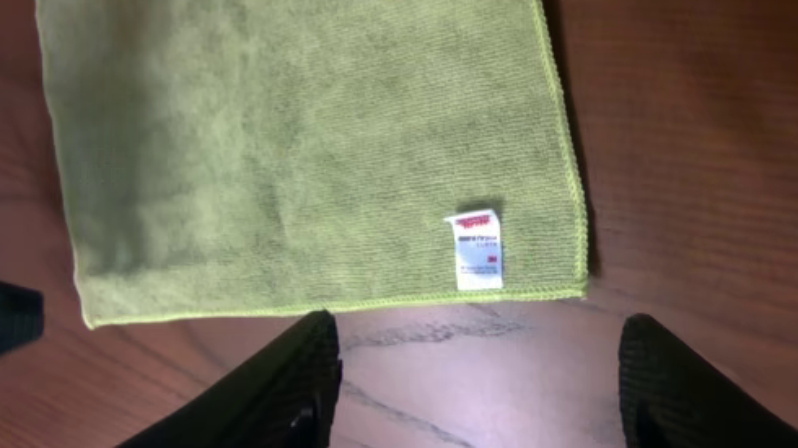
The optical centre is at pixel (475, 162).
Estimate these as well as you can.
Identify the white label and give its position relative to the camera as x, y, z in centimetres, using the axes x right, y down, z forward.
(0.0, 2.8, 23.0)
